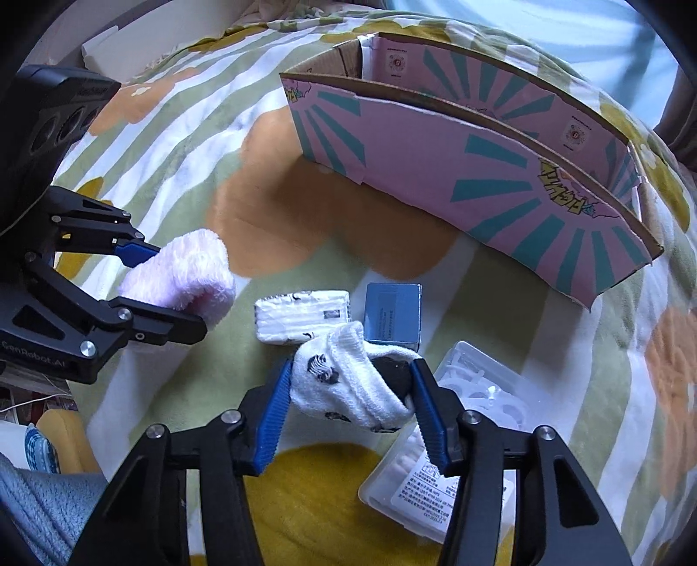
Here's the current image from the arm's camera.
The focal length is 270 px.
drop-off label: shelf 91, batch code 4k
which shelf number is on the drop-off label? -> shelf 91
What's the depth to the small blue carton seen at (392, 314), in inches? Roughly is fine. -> 6
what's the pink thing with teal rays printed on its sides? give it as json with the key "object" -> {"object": "open cardboard box"}
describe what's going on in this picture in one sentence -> black robot grippers are holding a rolled white sock-like cloth and a fluffy pale pink item over a floral, striped bedspread, with a pink and teal cardboard box and some small packages nearby.
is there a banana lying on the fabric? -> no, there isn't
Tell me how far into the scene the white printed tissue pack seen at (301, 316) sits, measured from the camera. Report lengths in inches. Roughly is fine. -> 5
